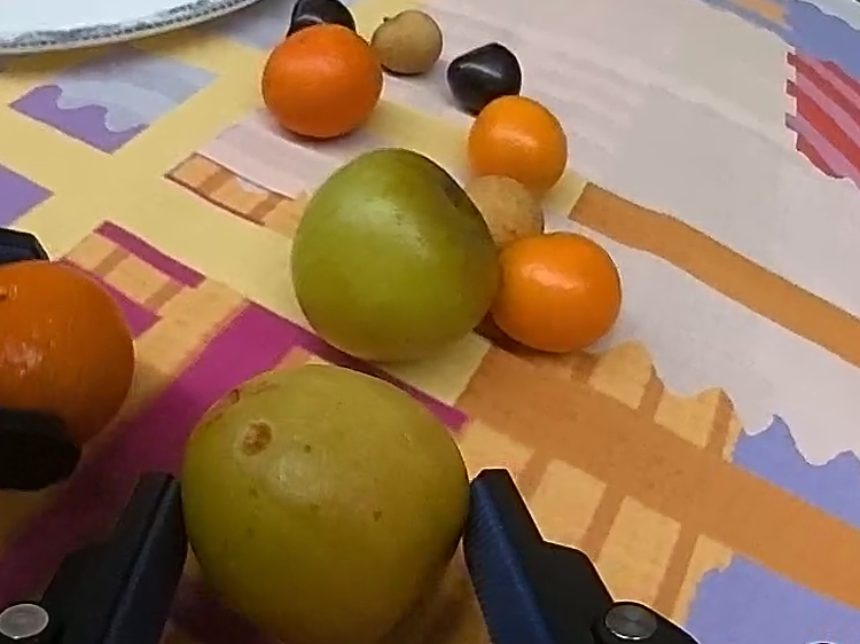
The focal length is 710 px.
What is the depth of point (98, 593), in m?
0.082
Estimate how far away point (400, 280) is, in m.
0.145
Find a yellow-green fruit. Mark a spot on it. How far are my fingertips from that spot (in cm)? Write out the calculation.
Where the fingertips would meet: pixel (331, 492), depth ~ 12.9 cm
Yellow-green fruit: pixel (323, 492), depth ~ 9.7 cm
Ahead = object depth - fingertip depth = 9.7 - 12.9 = -3.2 cm
Right of the fingertips ~ -0.1 cm
Down from the fingertips ~ -0.9 cm
Total distance = sqrt(ahead**2 + right**2 + down**2) = sqrt((-3.2)**2 + (-0.1)**2 + (-0.9)**2) = 3.3 cm
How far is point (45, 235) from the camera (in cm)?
20.0
